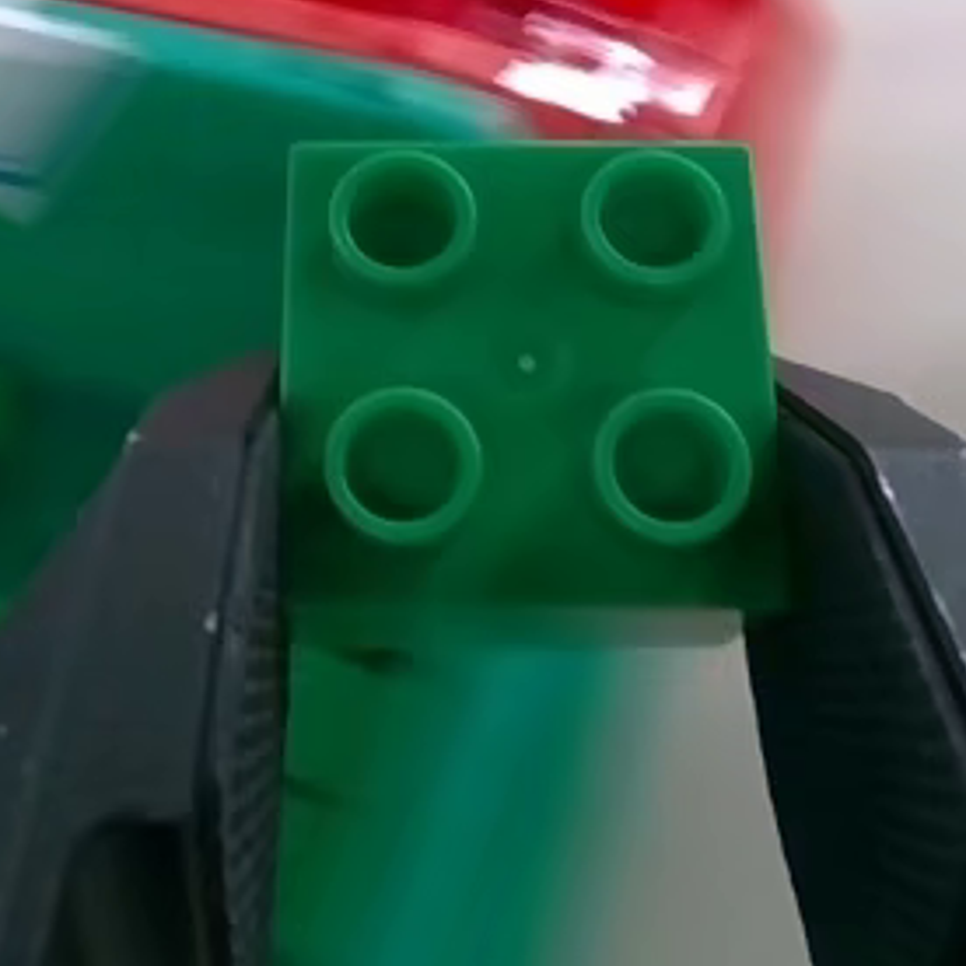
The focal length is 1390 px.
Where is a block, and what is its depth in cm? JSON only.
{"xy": [526, 341], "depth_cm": 9.3}
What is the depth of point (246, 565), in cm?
7.3
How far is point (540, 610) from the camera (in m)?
0.088
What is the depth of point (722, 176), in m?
0.096
